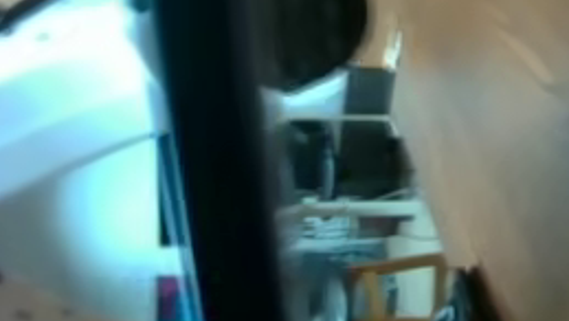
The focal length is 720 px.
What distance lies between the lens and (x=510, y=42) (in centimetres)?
51.8

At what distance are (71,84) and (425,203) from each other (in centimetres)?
55.6

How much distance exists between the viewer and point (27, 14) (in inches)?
10.83

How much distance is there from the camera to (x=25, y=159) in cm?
28.3

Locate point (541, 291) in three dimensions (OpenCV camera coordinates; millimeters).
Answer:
(172, 88, 463)

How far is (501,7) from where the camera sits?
1.749ft

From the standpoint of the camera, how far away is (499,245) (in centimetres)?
54.4

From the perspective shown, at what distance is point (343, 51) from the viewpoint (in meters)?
0.23

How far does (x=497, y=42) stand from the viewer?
0.55 meters

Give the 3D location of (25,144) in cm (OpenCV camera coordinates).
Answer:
(-9.1, -0.7, 27.8)

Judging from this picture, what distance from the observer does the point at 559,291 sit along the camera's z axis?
439 millimetres

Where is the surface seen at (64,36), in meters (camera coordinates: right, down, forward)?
(-0.073, -0.043, 0.258)

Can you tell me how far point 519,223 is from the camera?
502 millimetres
